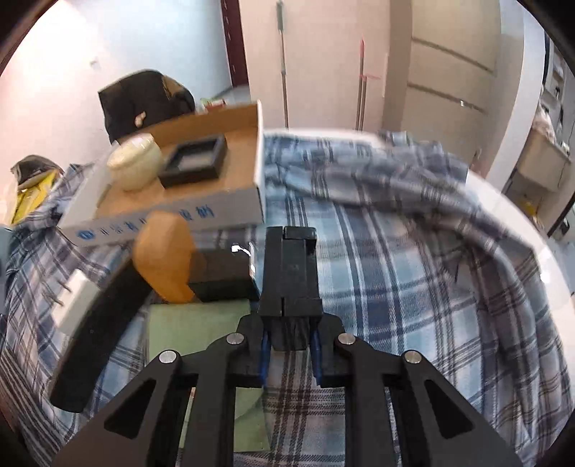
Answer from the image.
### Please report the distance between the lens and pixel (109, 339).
~4.2in.

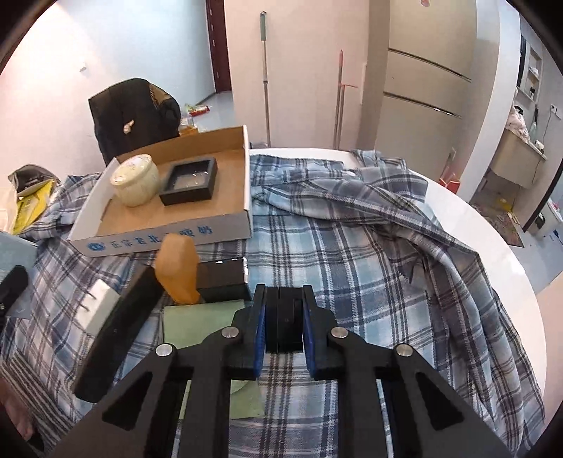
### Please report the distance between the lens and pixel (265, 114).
~55.7in.

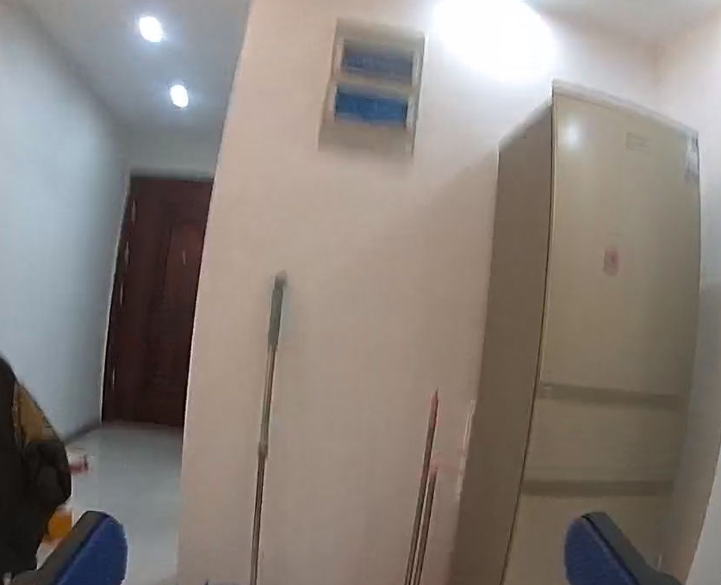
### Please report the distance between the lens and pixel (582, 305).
~50.3in.

